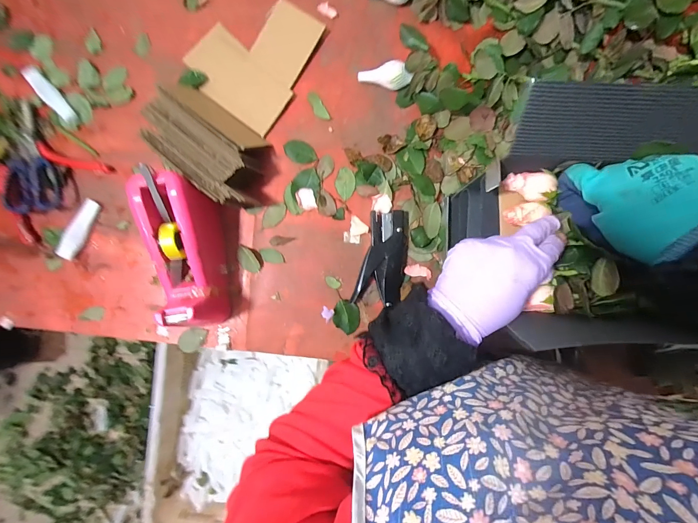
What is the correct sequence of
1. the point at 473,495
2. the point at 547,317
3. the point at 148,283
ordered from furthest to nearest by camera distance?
the point at 148,283, the point at 547,317, the point at 473,495

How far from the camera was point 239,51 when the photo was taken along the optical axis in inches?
19.16

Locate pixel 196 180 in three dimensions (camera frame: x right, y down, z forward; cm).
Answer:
(-19.1, -10.1, 41.3)

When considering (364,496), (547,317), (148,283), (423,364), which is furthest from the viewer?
(148,283)

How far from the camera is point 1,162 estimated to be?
0.47 metres

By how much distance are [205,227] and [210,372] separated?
805mm

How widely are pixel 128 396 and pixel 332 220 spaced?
4.237 ft

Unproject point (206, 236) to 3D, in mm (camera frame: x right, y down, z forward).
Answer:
(-194, -33, 447)

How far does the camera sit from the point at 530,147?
311mm

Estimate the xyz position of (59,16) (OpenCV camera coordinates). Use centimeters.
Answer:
(-41.7, -35.2, 47.9)

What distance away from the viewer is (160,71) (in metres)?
0.49

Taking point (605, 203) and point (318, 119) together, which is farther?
point (318, 119)

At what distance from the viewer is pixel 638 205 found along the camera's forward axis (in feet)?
0.93

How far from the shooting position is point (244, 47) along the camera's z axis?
0.49 metres

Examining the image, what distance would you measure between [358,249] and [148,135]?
1.030 ft

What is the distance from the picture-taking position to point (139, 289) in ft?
1.56

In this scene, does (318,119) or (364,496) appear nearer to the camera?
(364,496)

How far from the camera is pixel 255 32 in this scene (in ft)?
1.65

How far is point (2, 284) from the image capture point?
46.3 cm

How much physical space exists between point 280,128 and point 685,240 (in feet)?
1.57

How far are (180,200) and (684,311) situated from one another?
514 mm

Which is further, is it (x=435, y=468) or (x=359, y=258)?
(x=359, y=258)

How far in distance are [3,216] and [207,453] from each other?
0.87 meters
